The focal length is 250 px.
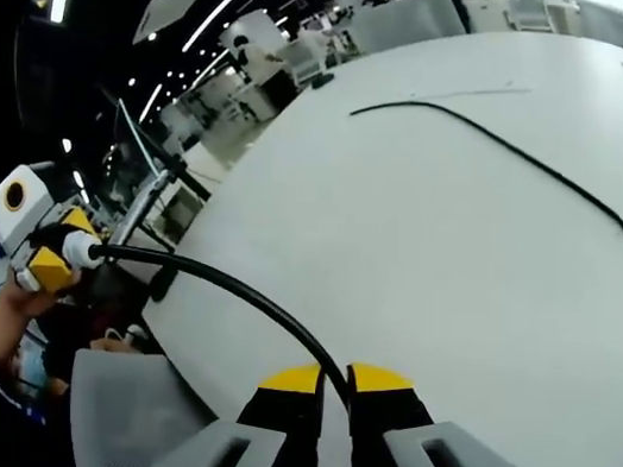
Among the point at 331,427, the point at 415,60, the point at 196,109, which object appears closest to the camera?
the point at 331,427

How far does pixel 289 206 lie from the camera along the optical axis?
1.285 ft

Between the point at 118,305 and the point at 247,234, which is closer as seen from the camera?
the point at 247,234

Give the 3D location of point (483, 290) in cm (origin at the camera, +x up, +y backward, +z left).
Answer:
(-4.4, -16.1, -13.5)

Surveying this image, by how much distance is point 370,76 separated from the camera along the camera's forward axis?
63.7 centimetres

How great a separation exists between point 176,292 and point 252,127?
4.524 m

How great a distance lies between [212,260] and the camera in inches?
16.78

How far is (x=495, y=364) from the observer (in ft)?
0.401

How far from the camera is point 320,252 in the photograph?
0.948ft

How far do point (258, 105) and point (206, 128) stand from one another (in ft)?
7.078

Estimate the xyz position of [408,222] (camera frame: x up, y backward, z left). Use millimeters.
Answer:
(12, -245, -99)

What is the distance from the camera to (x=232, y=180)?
63.8 centimetres

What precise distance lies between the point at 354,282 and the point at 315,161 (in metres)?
0.272

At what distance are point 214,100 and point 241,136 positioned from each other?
173.2 cm

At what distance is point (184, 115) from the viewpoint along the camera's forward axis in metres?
4.995

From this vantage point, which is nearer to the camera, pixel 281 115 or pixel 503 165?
pixel 503 165

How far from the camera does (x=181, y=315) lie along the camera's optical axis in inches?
14.88
